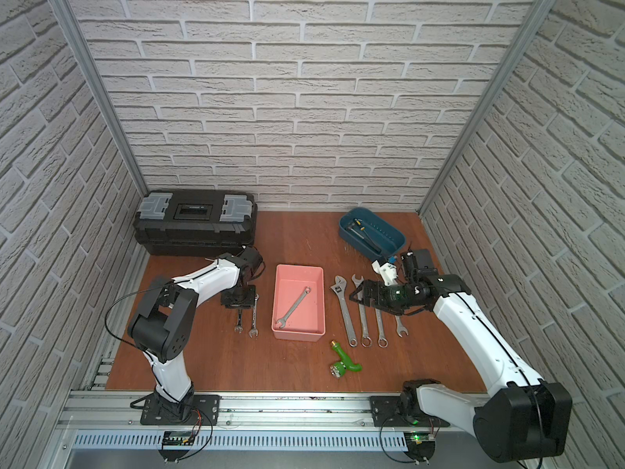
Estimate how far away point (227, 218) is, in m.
0.969
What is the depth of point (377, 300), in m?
0.699
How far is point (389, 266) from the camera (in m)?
0.756
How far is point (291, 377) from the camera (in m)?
0.814
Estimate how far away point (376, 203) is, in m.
1.252
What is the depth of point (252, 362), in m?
0.832
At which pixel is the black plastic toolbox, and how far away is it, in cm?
(227, 222), 96.1 cm
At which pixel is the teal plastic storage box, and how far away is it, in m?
(379, 241), 1.142 m
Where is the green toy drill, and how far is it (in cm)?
(338, 369), 79.2 cm
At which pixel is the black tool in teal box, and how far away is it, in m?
(356, 225), 1.170 m
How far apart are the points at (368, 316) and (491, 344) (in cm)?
47.9
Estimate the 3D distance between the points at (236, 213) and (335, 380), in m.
0.599
